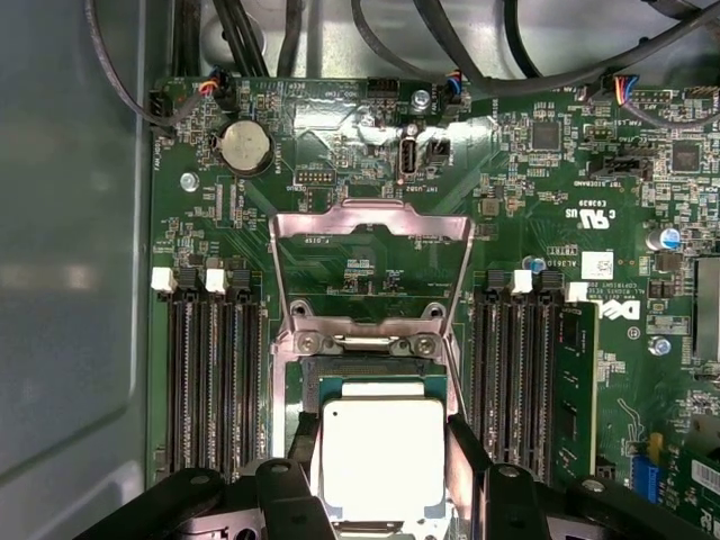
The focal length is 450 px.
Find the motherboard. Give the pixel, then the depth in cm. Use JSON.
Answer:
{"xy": [540, 225], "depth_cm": 18.6}

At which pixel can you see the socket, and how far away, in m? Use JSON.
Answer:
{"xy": [371, 367], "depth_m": 0.163}

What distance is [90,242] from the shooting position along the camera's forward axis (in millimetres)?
151

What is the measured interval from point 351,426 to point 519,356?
77 millimetres

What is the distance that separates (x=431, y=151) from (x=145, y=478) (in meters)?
0.182

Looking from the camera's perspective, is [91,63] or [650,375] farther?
[650,375]

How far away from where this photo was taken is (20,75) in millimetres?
119

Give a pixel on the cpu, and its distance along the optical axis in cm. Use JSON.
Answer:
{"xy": [380, 440], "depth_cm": 15.0}

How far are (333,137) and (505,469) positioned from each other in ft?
0.458

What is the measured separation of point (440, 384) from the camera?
0.157m

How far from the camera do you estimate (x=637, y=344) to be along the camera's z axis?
186 millimetres

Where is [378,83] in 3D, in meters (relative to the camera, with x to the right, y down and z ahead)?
(0.009, -0.080, 0.183)

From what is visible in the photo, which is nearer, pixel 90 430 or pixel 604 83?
pixel 90 430

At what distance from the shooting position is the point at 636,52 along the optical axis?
0.172 meters

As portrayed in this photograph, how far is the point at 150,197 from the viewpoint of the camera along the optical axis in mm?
187

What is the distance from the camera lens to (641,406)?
186 mm

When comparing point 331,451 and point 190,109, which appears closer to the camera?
point 331,451

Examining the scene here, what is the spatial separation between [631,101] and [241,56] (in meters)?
0.162

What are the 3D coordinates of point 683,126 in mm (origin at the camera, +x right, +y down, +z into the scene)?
(129, -60, 175)

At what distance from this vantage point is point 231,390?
185 millimetres
